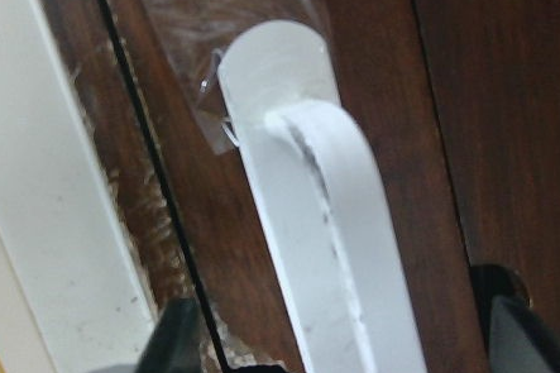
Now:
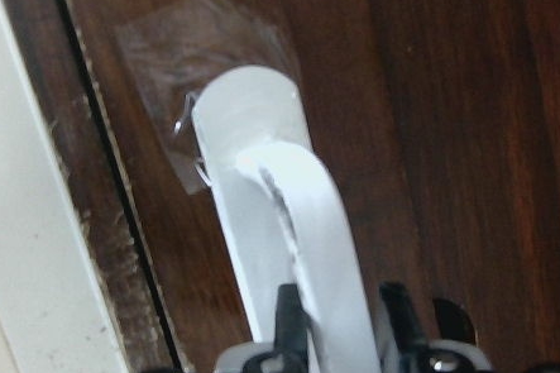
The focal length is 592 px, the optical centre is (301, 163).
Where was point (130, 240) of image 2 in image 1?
[162, 202]
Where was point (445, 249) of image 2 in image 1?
[499, 210]
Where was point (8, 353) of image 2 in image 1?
[33, 326]
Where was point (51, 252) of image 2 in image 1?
[76, 215]
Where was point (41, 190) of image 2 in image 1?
[63, 147]
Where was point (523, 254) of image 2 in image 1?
out of view
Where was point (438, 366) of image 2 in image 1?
on the gripper
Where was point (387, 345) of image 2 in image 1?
on the gripper
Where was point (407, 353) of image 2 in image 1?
on the gripper
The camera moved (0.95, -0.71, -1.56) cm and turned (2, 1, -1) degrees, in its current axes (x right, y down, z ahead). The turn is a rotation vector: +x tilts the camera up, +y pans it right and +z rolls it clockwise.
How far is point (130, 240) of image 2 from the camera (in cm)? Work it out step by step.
In image 1: (162, 202)
Lens distortion: small
Without the rotation = (162, 202) rotated by (-2, -1, 1) degrees = (150, 220)
Disparity in x = 150 − 130 = 20 px
Pixels from centre = 150 − 301 = -151 px
Depth = (focal length × move right − pixels from centre × move ahead) ÷ disparity = (592 × 0.95 − (-151) × (-1.56)) ÷ 20 = (562.4 − 235.56) ÷ 20 = 326.84 ÷ 20 = 16.3 cm
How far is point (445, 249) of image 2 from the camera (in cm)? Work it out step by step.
In image 1: (499, 210)
Lens distortion: small
Without the rotation = (499, 210) rotated by (-2, -1, 1) degrees = (487, 234)
Disparity in x = 487 − 445 = 42 px
Pixels from centre = 487 − 301 = 186 px
Depth = (focal length × move right − pixels from centre × move ahead) ÷ disparity = (592 × 0.95 − 186 × (-1.56)) ÷ 42 = (562.4 − (-290.16)) ÷ 42 = 852.56 ÷ 42 = 20.3 cm
